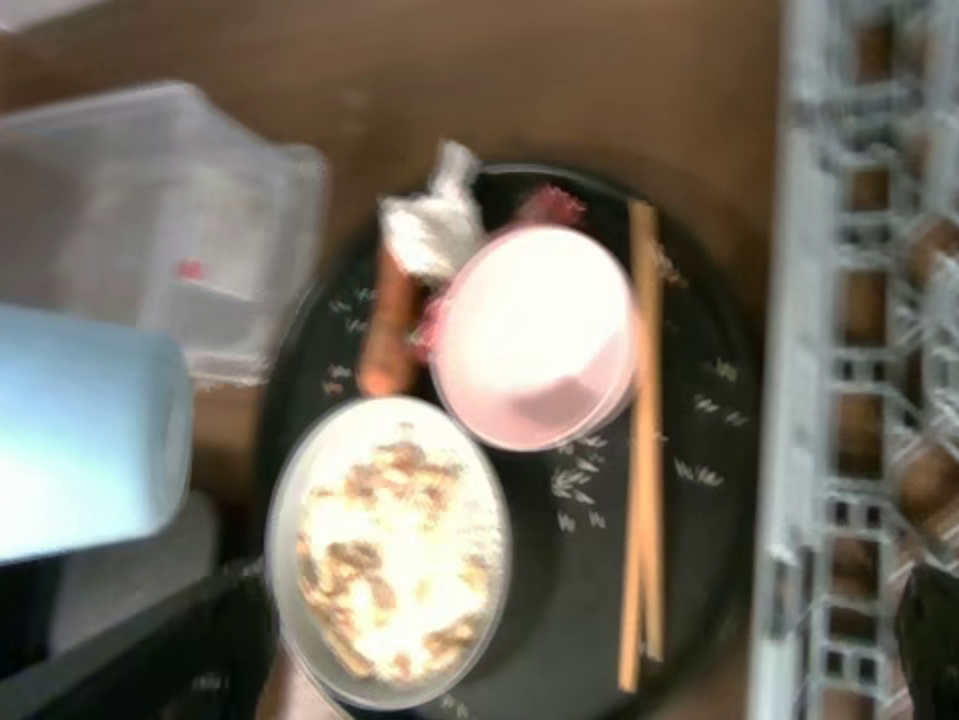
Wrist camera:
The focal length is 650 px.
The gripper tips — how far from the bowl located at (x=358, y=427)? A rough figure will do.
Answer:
37 cm, roughly.
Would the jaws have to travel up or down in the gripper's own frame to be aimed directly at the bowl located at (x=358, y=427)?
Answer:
Move the gripper down.
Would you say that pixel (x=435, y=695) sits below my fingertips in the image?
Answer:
Yes.
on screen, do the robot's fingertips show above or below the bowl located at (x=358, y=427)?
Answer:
The robot's fingertips appear below the bowl located at (x=358, y=427) in the image.
